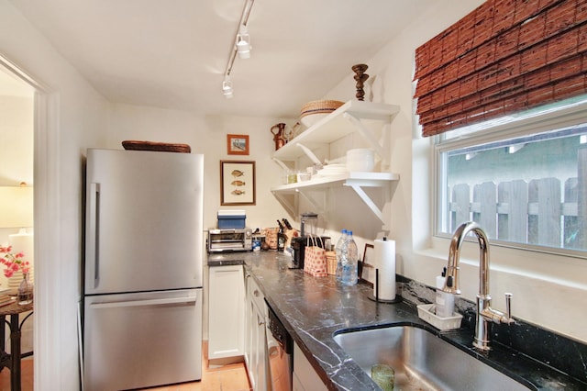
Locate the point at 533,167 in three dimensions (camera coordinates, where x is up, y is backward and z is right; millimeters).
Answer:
(100, -1093, 859)

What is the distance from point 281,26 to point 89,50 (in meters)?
1.21

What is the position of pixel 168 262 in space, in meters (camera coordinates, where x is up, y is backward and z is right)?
(-0.50, -2.28, -0.94)

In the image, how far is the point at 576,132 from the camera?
0.97m

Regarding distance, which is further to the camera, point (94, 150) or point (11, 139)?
point (11, 139)

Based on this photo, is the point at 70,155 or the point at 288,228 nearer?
the point at 70,155

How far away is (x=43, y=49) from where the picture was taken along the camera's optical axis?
170 cm

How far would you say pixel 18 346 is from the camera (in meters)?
1.97

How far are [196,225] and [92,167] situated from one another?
0.82 meters

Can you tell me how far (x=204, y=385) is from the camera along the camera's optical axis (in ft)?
7.70

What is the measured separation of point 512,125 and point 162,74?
2.16 m

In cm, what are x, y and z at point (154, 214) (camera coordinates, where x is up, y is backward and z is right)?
(-14, -225, -103)

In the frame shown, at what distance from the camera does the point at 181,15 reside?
1.49 metres

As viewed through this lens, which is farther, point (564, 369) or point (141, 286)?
point (141, 286)

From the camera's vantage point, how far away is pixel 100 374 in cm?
217

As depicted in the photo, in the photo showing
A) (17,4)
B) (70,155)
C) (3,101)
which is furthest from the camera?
(3,101)

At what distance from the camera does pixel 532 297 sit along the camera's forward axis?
0.97 meters

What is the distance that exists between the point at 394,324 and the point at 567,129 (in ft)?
3.03

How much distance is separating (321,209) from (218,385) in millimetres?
1585

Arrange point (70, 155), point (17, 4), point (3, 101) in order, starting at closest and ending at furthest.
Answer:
point (17, 4), point (70, 155), point (3, 101)

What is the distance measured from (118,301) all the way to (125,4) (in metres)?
1.88

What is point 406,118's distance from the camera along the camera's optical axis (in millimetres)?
1562

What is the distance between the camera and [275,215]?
3307 millimetres
